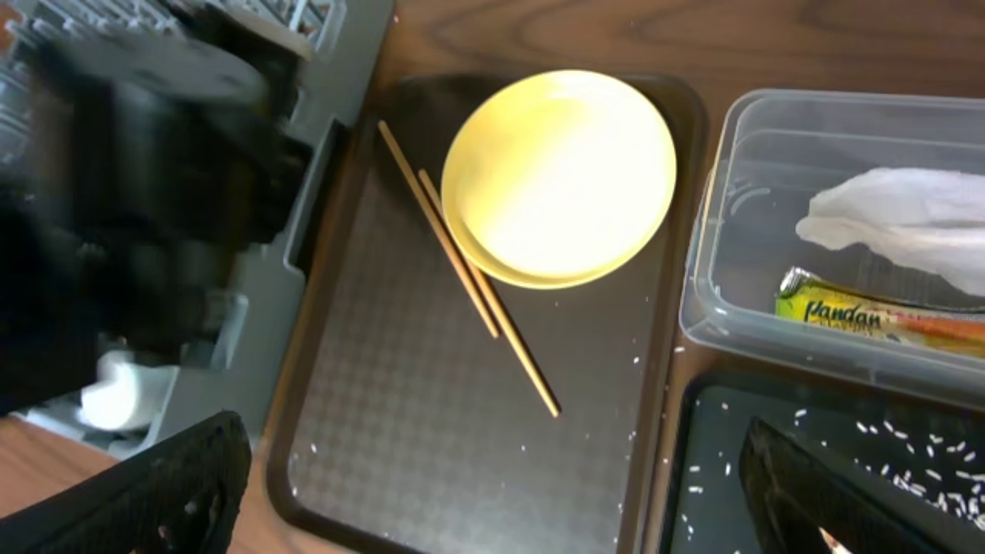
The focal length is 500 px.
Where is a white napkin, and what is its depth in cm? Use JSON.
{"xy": [901, 223], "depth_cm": 30.0}
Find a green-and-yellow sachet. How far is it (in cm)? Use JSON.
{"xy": [879, 308], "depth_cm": 30.8}
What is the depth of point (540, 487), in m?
0.353
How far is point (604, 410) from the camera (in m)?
0.354
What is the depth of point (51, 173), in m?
0.158
